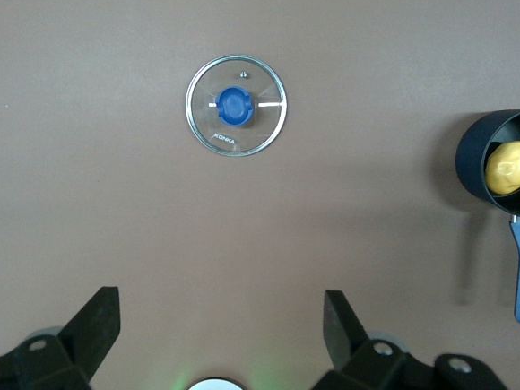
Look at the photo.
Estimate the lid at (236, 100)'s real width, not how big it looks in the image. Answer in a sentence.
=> Measured across, the lid at (236, 100) comes to 0.173 m.
